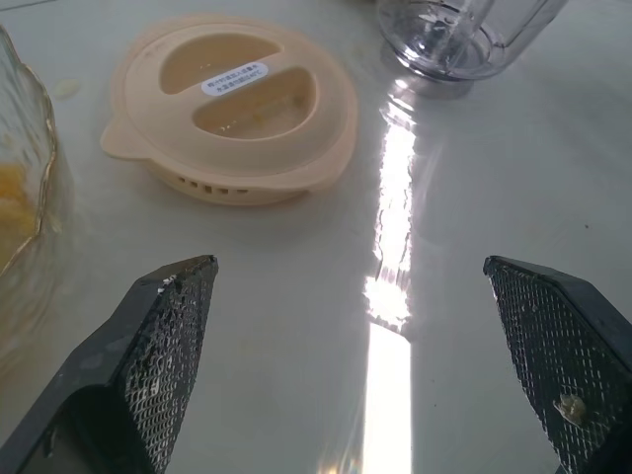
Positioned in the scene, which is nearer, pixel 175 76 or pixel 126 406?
pixel 126 406

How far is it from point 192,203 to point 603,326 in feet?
0.561

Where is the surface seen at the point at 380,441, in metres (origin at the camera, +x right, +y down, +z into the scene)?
(0.028, 0.082, 0.155)

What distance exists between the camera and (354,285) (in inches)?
7.41

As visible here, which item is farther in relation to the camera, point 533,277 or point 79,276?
point 79,276

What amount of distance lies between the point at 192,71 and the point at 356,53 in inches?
4.79

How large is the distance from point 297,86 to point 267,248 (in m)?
0.103

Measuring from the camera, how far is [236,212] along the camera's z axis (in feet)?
0.639

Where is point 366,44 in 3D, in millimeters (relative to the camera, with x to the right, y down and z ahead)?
(41, -144, 288)

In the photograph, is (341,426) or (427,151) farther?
(427,151)

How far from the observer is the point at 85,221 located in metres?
0.177

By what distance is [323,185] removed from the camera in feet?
0.651

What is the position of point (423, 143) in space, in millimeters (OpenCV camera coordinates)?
(70, -60, 247)

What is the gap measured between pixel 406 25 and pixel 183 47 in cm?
17.6

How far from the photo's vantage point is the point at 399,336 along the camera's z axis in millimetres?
179

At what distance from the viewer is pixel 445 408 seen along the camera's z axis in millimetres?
165

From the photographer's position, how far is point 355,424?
0.157 meters

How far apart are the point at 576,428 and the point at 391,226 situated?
0.149 metres

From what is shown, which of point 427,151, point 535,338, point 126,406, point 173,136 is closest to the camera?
point 126,406

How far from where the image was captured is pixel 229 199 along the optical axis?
19.5cm

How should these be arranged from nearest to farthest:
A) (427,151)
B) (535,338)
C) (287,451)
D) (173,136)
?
(535,338)
(287,451)
(173,136)
(427,151)

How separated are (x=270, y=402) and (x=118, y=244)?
0.096 meters

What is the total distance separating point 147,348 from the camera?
2.53 inches
